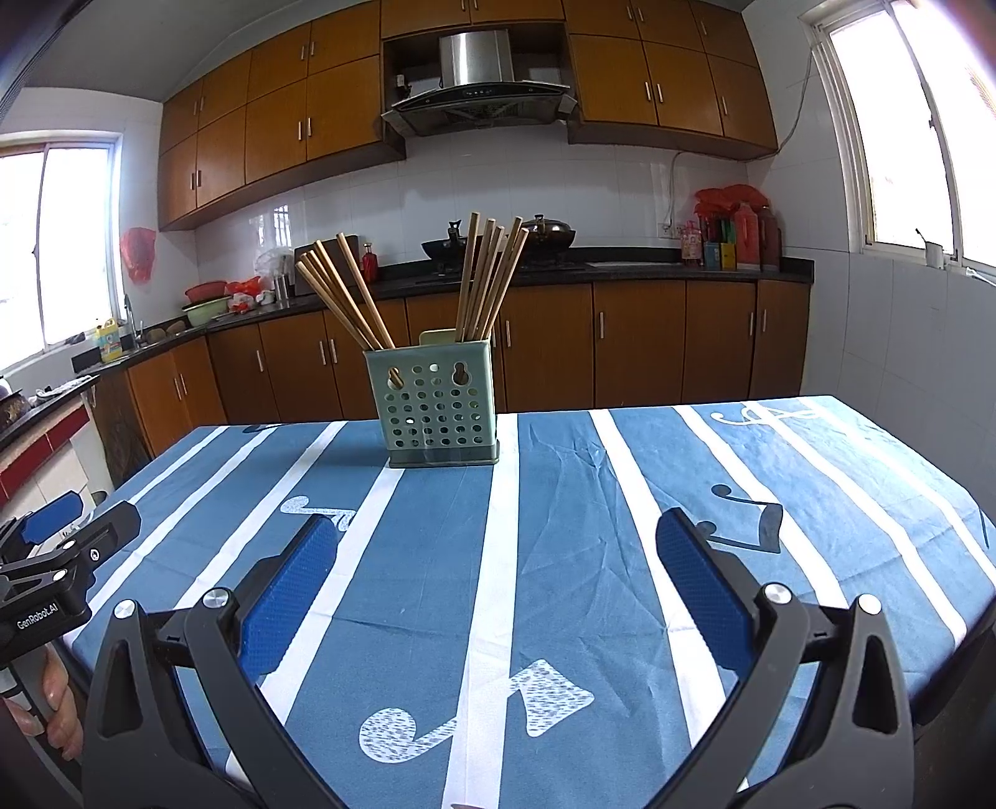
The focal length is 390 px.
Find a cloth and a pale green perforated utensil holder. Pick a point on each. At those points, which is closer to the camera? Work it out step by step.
Cloth: pixel (496, 638), depth ≈ 22.0 cm
Pale green perforated utensil holder: pixel (437, 419), depth ≈ 41.7 cm
Comparison: 22.0 < 41.7
Closer to the camera: cloth
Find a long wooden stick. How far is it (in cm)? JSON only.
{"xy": [465, 279], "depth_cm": 34.0}
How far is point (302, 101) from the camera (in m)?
1.307
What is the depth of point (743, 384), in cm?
158.0
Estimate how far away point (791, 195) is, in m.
1.340
